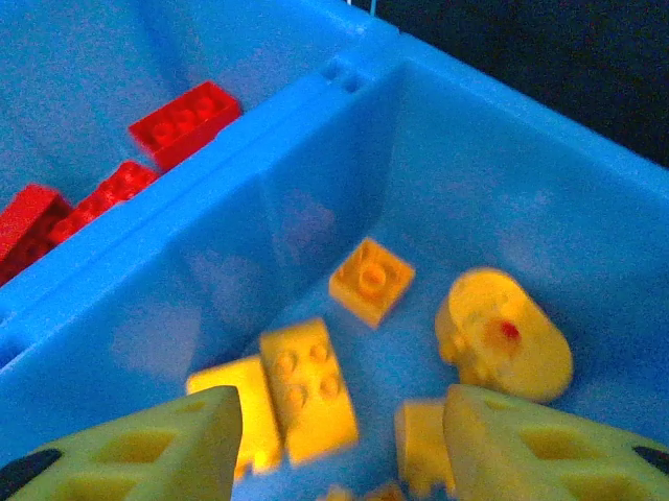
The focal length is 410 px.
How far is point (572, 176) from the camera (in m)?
0.136
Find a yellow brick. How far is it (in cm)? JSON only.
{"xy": [308, 391], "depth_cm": 17.8}
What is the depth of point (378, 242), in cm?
23.2
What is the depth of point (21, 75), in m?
0.187
